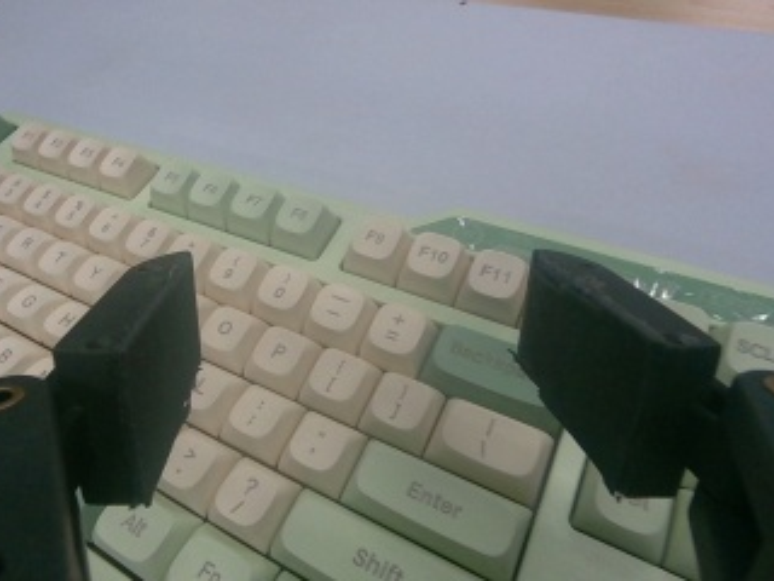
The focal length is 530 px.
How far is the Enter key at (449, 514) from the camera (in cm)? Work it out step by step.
Actual span ≈ 4.0 cm
Edges: (355, 467), (522, 551)
Span in the image = √((522 - 355)² + (551 - 467)²) = 187 px
Distance = focal length × actual span / span in the image = 530 × 4.0 / 187 = 11.3 cm
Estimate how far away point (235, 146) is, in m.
0.274
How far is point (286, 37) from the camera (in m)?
0.346
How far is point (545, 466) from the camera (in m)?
0.125
